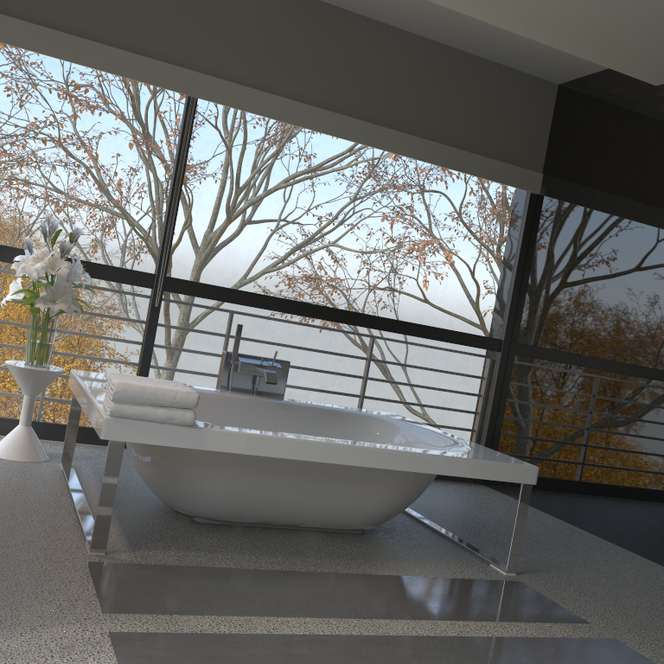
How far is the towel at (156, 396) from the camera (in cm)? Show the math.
Endpoints: (105, 393), (197, 405)
True span ≈ 35.4 cm
Apparent span = √((197 - 105)² + (405 - 393)²) = 93 px
Focal length ≈ 770 px
Depth = focal length · true span / apparent span = 770 · 35.4 / 93 = 293.1 cm
